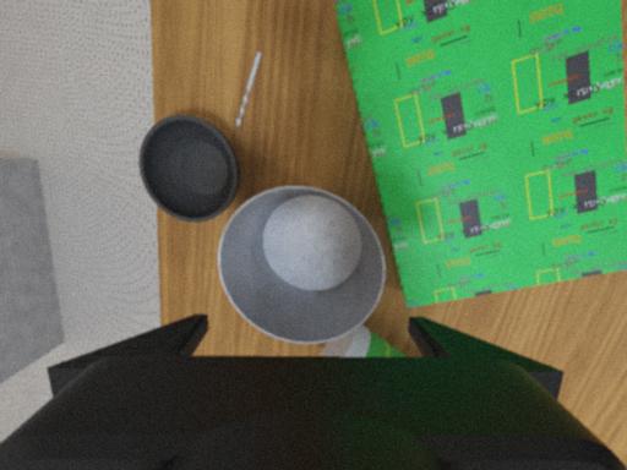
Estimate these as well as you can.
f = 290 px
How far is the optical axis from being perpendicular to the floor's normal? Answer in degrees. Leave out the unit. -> 72
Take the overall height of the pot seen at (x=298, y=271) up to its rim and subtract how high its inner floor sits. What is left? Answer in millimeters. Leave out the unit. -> 59
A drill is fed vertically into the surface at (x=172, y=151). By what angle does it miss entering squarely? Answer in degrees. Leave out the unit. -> 43
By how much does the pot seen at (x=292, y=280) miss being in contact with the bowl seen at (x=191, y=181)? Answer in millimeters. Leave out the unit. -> 20
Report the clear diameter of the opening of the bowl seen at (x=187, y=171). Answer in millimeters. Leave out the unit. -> 76
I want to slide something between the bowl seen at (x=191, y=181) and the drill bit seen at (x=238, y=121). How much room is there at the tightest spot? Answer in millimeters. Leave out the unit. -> 16
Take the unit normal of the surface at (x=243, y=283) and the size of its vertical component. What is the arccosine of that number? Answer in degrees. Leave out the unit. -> 78
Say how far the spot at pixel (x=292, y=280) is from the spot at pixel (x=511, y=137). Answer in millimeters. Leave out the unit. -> 202
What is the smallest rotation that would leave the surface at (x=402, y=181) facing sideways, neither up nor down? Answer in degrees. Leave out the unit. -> 90
